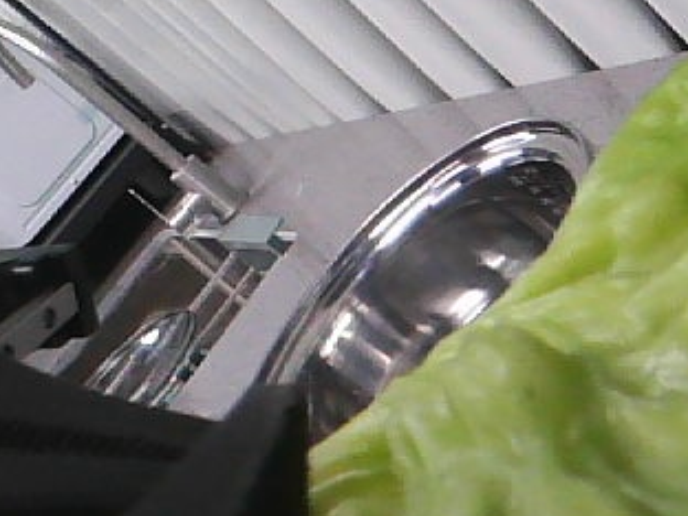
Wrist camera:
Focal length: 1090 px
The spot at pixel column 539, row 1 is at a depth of 0.864 m.
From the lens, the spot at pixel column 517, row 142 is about 0.575 m away.
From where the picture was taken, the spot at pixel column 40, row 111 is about 1.747 m away.
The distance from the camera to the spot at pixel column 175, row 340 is 1.283 m.
